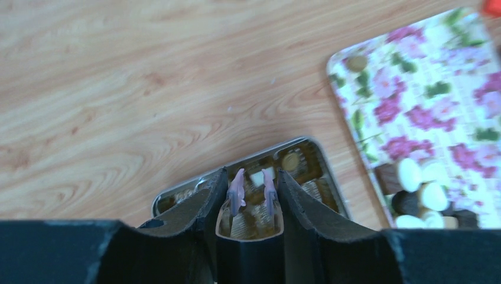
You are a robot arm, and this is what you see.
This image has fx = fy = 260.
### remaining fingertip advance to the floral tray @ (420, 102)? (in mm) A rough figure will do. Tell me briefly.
Estimated 166 mm.

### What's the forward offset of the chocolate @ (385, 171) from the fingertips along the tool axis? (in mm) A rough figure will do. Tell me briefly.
Roughly 86 mm.

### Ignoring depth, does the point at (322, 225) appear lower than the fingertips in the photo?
Yes.

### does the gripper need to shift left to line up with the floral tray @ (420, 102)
No.

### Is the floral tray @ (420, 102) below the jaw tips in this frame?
No.

